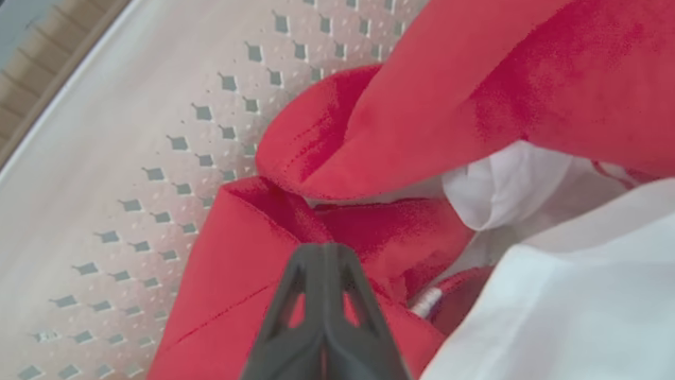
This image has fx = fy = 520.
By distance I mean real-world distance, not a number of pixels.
How far are pixel x=56, y=349 and pixel x=212, y=253 from each other?

Approx. 6.6 centimeters.

From the camera, how far is pixel x=56, y=349?

Approx. 16.7 centimeters.

Find the real distance, not the image one, between pixel x=142, y=259 and pixel x=278, y=190.

Approx. 5.7 centimeters.

How much is the distance from pixel x=239, y=9 to pixel x=489, y=341?

Approx. 11.8 centimeters.

Please compare pixel x=142, y=259 and pixel x=460, y=156 and say which is nearer to the camera.

Pixel x=460, y=156.

I'm checking: pixel x=239, y=9 further than 10 centimeters from the camera? (yes/no)

Yes.

Give the depth of pixel x=278, y=190 relative to the camera.

Approx. 15.9 centimeters.

Are the camera and pixel x=212, y=253 more than 12 centimeters apart? (yes/no)

Yes.

